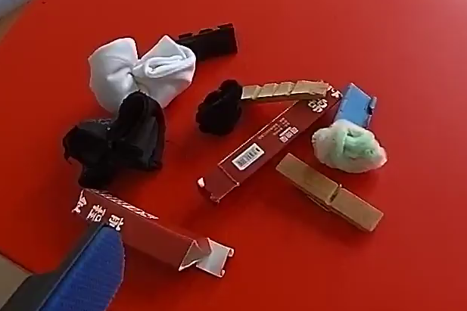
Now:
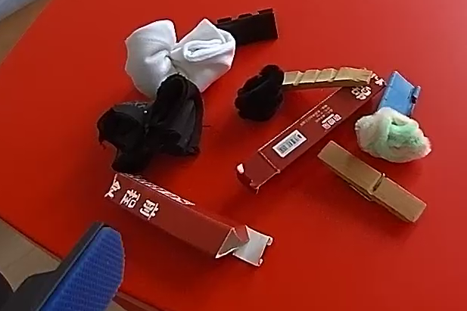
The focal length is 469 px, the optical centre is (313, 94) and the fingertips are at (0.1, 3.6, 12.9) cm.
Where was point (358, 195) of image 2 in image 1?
[316, 206]
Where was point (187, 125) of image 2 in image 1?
[149, 140]
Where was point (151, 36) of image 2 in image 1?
[114, 54]
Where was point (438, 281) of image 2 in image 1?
[398, 288]
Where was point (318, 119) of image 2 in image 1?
[275, 132]
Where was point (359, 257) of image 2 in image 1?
[318, 266]
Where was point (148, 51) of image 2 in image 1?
[111, 68]
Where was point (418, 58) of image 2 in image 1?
[380, 69]
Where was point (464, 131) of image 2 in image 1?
[424, 139]
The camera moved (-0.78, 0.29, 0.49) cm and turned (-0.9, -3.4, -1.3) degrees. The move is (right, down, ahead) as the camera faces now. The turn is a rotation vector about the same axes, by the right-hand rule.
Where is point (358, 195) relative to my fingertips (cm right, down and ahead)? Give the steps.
Same point in image 1: (316, 206)
Lens distortion: small
Without the rotation = (316, 206) rotated by (0.9, 3.4, 1.3) degrees = (341, 199)
Disparity in x = 341 - 358 = -17 px
Pixels from centre = 341 - 313 = 28 px
Depth = (focal length · move right - pixels from centre · move ahead) / disparity = (469 · (-0.78) - 28 · 0.49) / (-17) = (-365.82 - 13.72) / (-17) = -379.54 / (-17) = 22.3 cm
Right of the camera = (x - centre x) · depth / focal length = (358 - 313) · 22.3 / 469 = 2.1 cm
Down from the camera = (y - centre y) · depth / focal length = (195 - 94) · 22.3 / 469 = 4.8 cm
From the fingertips = (right, down, depth) - fingertips = (2.1, 4.8, 22.3) - (0.1, 3.6, 12.9) = (2.0, 1.2, 9.4) cm
Between the fingers? no
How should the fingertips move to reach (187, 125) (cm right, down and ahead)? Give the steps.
Same point in image 1: (149, 140)
Lens distortion: small
Without the rotation = (149, 140) rotated by (0.9, 3.4, 1.3) degrees = (179, 128)
Disparity in x = 179 - 187 = -8 px, too small to triangulate
Depth ≈ 25.1 cm
Right of the camera ≈ -6.9 cm
Down from the camera ≈ 1.7 cm
From the fingertips = (right, down, depth) - fingertips = (-6.9, 1.7, 25.1) - (0.1, 3.6, 12.9) = (-7.0, -1.9, 12.2) cm
Between the fingers? no
